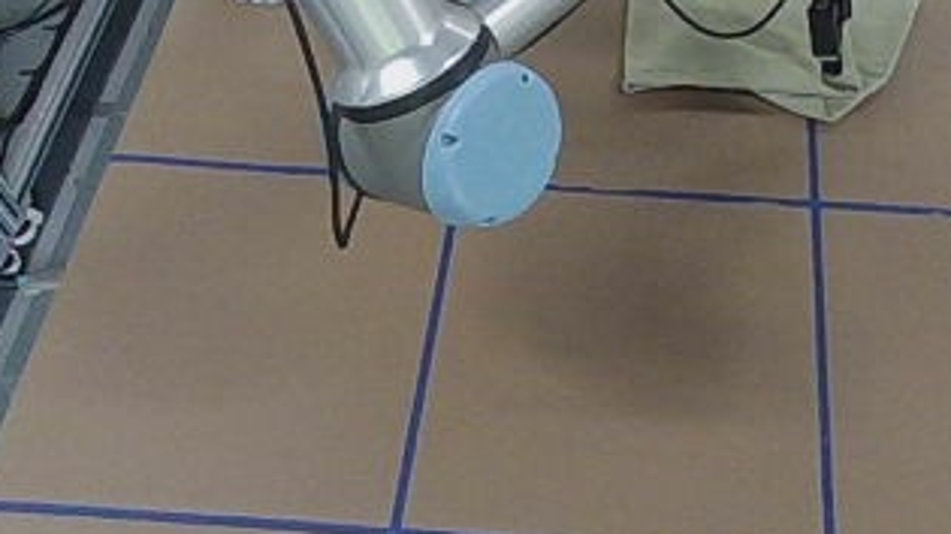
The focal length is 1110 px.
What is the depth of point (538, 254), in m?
1.199
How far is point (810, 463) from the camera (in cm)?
106.4
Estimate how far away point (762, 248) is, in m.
1.207
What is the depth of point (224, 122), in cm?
130.5
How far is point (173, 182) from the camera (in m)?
1.256
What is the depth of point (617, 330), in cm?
114.7
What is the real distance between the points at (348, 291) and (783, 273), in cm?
46.1
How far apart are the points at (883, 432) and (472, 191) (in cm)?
53.8
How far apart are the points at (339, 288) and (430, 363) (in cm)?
13.5
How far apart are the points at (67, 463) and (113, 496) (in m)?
0.060
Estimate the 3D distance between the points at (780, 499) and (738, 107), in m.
0.481
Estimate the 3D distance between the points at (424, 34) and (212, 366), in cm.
54.8
